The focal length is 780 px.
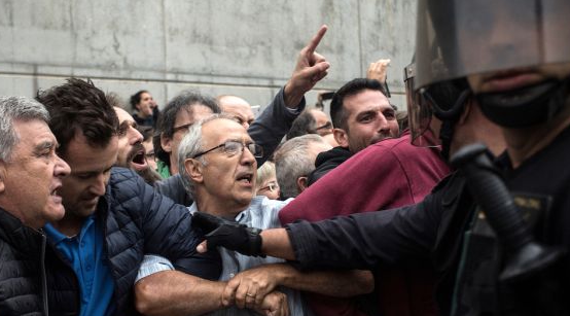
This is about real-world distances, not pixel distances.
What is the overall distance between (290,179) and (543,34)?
3.06 m

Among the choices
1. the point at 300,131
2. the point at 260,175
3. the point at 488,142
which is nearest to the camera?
the point at 488,142

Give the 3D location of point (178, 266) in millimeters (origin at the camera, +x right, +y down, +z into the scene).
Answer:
(-401, 407, 2919)

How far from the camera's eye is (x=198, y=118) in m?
4.52

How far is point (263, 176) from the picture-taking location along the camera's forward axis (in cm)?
447

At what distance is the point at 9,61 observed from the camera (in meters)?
7.25

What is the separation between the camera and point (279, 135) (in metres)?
4.00

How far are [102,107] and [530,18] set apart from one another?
185 centimetres

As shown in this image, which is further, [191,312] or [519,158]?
[191,312]

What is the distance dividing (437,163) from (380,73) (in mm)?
1657

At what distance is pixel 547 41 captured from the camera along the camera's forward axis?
144cm

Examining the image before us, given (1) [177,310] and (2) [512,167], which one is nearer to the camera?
(2) [512,167]

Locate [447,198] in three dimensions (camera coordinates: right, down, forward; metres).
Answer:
(0.42, 0.10, 2.01)

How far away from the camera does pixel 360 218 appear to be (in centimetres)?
259

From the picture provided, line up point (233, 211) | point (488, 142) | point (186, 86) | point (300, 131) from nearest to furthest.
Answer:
point (488, 142)
point (233, 211)
point (300, 131)
point (186, 86)

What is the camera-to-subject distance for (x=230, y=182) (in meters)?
3.12

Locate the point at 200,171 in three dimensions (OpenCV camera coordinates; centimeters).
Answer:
(-35, 6, 319)

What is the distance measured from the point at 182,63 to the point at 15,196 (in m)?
5.87

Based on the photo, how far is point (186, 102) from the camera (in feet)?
15.4

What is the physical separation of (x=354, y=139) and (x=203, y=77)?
14.9ft

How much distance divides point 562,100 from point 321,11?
27.5 feet

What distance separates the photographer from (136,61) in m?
8.00

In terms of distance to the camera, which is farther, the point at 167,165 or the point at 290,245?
the point at 167,165
